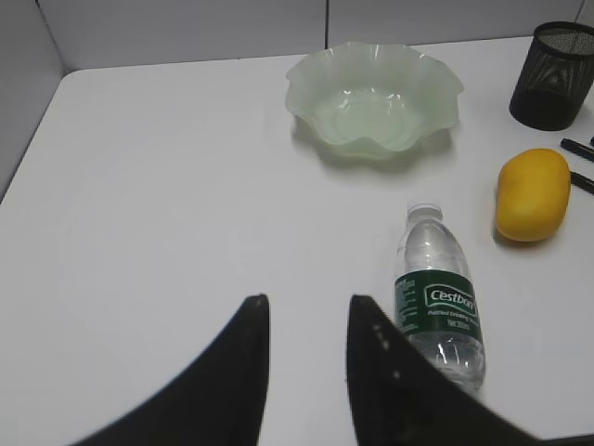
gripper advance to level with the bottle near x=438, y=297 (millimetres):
196
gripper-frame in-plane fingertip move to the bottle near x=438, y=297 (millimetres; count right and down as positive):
(103, 114)
